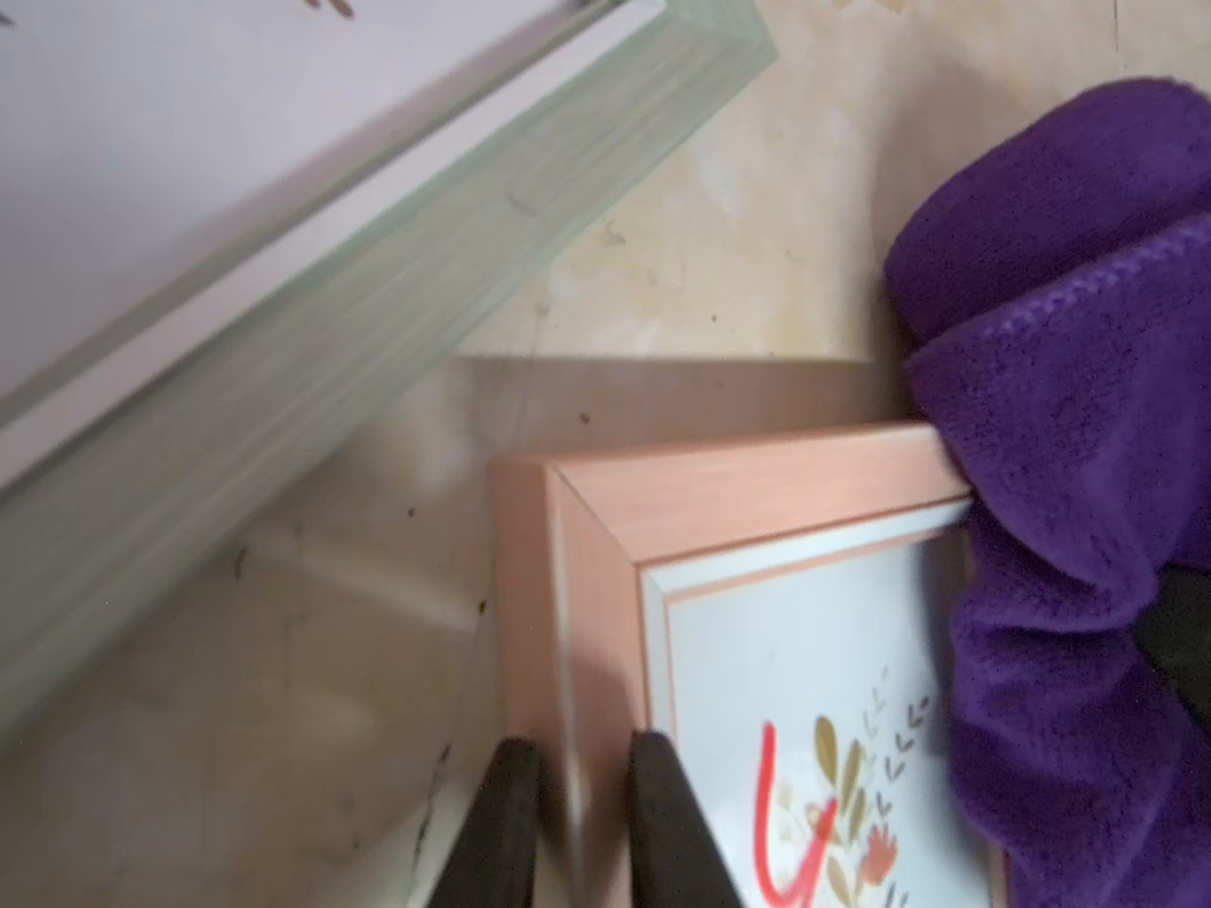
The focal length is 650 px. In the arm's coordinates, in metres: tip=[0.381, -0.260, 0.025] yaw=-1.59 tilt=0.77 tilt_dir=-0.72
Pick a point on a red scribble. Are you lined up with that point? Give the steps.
Red scribble: pixel (801, 894)
Where the gripper would land, going straight down: (573, 769)
Gap right in the picture ~ 0.052 m
Gap up in the picture ~ -0.034 m
Picture right, in the arm's axes = (cos(yaw), sin(yaw)) = (cos(-1.59), sin(-1.59)) = (-0.019, -1.000)
Picture up, in the arm's axes = (-sin(yaw), cos(yaw)) = (1.000, -0.019)
Move = gap right * picture right + gap up * picture up = 0.052 * (-0.019, -1.000) + (-0.034) * (1.000, -0.019) = (-0.035, -0.051) m
New position = tip + move = (0.381, -0.260) + (-0.035, -0.051) = (0.346, -0.311) m
Distance to move = sqrt((-0.035)**2 + (-0.051)**2) = 0.062 m
Lined up (within 0.02 m)? 0.062 >= 0.02, so no
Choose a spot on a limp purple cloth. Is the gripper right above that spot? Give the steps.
Limp purple cloth: pixel (1198, 369)
Where the gripper would land, going straight down: (573, 769)
Gap right in the picture ~ 0.115 m
Gap up in the picture ~ 0.058 m
Picture right, in the arm's axes = (cos(yaw), sin(yaw)) = (cos(-1.59), sin(-1.59)) = (-0.019, -1.000)
Picture up, in the arm's axes = (-sin(yaw), cos(yaw)) = (1.000, -0.019)
Move = gap right * picture right + gap up * picture up = 0.115 * (-0.019, -1.000) + 0.058 * (1.000, -0.019) = (0.056, -0.116) m
New position = tip + move = (0.381, -0.260) + (0.056, -0.116) = (0.437, -0.376) m
Distance to move = sqrt(0.056**2 + (-0.116)**2) = 0.129 m
Lined up (within 0.02 m)? 0.129 >= 0.02, so no
